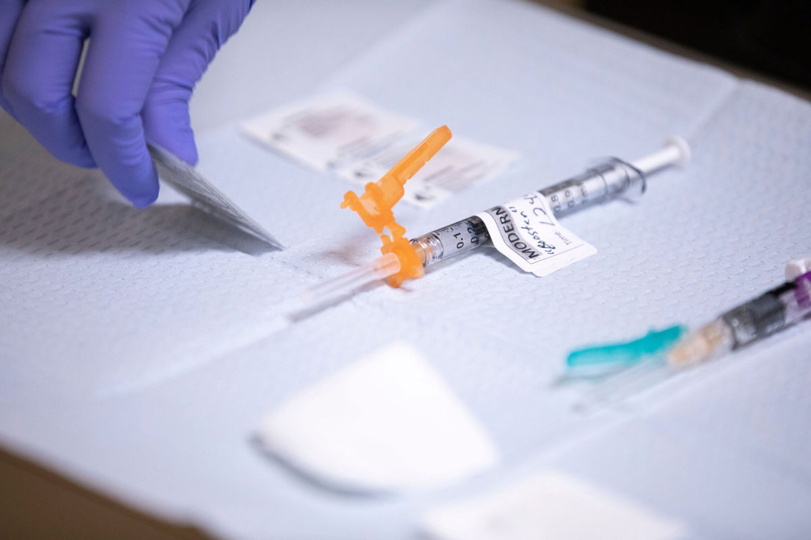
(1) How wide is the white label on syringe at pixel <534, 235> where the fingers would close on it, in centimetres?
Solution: 2.1 centimetres
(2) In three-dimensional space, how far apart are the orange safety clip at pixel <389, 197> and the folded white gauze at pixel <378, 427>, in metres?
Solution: 0.085 metres
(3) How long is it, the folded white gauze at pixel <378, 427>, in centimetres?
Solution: 5.4 centimetres
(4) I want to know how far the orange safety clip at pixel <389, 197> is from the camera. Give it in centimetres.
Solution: 34.6 centimetres
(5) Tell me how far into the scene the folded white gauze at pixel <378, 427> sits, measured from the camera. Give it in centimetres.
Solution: 28.6 centimetres
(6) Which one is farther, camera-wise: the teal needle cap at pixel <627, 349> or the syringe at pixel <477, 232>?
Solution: The syringe
